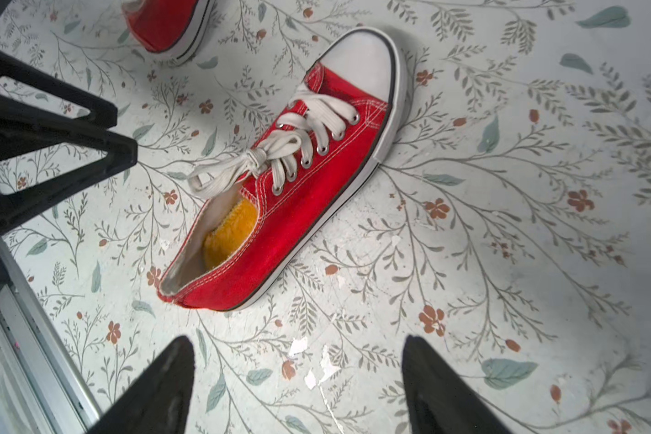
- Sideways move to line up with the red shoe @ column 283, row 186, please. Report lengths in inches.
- Left 0.6in.
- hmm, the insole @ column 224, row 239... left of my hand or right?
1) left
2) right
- 1) left
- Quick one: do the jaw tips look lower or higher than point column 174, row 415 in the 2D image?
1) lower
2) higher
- 2) higher
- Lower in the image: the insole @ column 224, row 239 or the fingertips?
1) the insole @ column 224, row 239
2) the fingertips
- 2) the fingertips
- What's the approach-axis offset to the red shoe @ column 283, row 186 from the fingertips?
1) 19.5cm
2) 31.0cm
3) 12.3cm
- 3) 12.3cm
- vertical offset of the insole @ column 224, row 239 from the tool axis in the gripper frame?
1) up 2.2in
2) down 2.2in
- 2) down 2.2in
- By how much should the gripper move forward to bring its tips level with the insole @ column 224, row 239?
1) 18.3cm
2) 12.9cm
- 2) 12.9cm
